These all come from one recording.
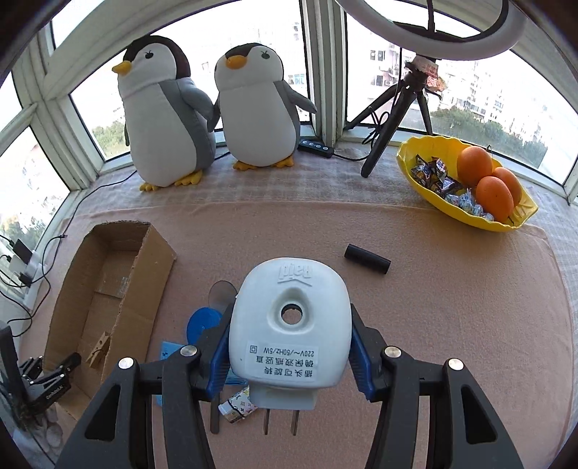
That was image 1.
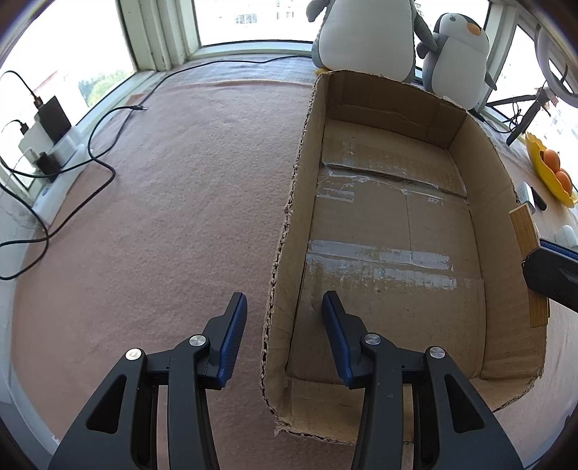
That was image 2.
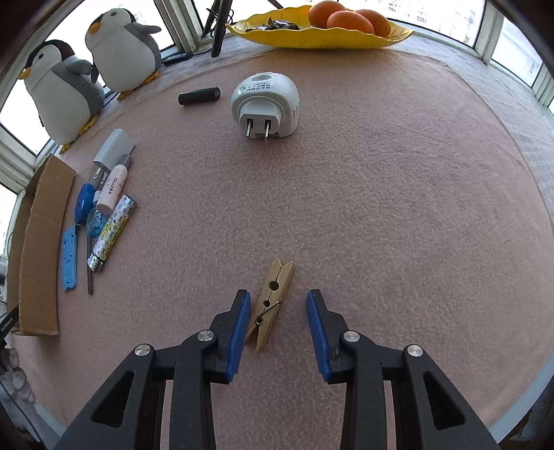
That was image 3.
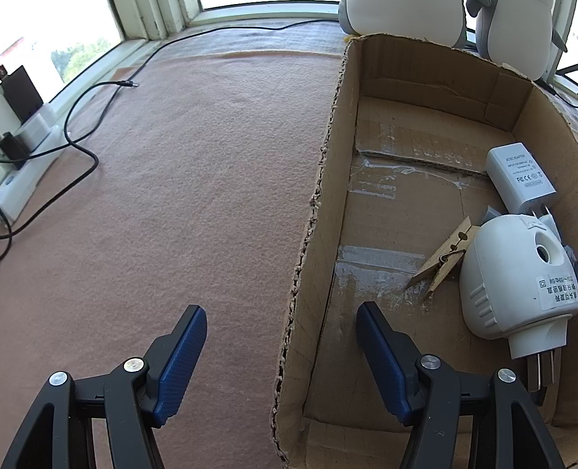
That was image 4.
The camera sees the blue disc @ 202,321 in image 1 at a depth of 0.20 meters.
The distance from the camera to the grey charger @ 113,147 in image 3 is 0.17 meters.
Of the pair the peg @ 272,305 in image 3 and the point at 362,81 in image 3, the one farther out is the point at 362,81 in image 3.
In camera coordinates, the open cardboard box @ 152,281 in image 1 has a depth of 0.22 meters.
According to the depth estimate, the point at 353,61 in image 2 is 0.25 meters from the camera.
